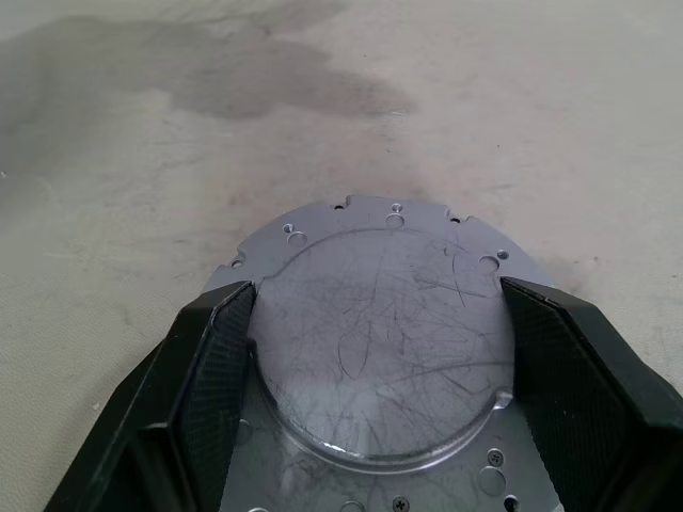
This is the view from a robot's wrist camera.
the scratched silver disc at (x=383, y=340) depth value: 9 centimeters
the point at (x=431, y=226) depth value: 11 centimeters
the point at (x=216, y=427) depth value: 7 centimeters
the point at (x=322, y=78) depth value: 19 centimeters
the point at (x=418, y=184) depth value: 15 centimeters
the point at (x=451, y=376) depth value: 9 centimeters
